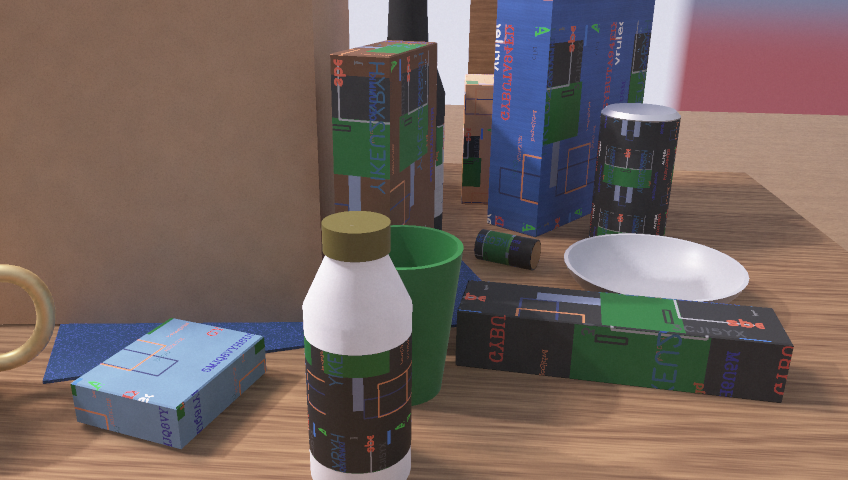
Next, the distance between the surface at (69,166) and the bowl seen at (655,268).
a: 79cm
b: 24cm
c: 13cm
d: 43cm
d

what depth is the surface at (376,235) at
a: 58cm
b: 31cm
b

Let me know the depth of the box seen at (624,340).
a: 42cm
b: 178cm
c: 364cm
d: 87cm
a

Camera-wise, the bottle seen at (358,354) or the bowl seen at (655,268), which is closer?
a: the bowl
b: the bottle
b

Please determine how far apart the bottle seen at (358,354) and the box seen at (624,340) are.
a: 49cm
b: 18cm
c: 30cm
b

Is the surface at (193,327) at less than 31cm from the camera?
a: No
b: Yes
a

